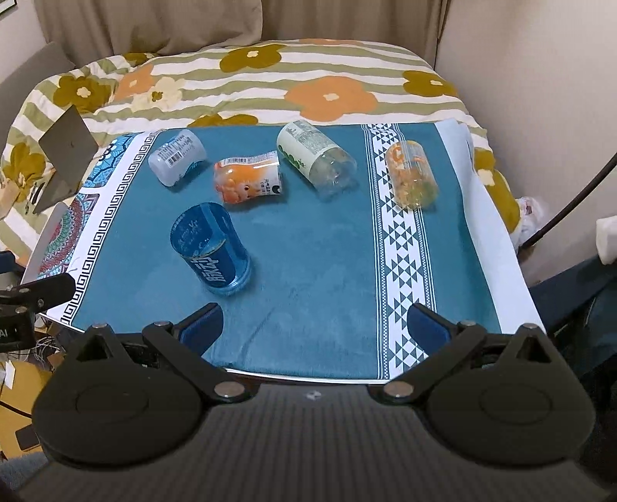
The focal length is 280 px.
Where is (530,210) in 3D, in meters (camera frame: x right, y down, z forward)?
(0.671, -0.084, 0.699)

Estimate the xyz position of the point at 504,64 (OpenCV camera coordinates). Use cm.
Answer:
(68.7, -61.7, 71.6)

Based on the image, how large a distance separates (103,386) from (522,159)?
3.489ft

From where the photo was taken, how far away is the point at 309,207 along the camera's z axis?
38.7 centimetres

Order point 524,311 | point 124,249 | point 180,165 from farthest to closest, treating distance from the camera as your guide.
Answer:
point 180,165 > point 124,249 > point 524,311

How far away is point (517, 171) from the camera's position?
0.780 metres

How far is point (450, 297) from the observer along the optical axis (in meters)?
0.311

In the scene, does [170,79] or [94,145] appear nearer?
[94,145]

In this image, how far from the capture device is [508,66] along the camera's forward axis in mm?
701

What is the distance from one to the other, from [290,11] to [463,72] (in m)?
0.899

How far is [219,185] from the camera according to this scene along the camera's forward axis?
346 mm

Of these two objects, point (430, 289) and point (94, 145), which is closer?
point (430, 289)

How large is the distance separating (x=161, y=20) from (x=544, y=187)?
6.235 ft

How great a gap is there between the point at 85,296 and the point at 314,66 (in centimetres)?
104.5

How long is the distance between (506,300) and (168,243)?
0.421 metres

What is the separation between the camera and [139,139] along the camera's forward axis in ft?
1.606

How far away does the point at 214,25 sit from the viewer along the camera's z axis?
1.117 m

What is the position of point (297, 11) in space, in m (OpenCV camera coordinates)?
(-0.074, -1.147, 1.130)

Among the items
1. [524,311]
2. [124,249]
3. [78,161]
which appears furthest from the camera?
[78,161]

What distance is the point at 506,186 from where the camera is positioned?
589mm

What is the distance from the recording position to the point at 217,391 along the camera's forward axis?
55mm

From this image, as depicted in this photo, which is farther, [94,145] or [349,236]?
[94,145]

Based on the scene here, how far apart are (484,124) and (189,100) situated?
3.759 ft
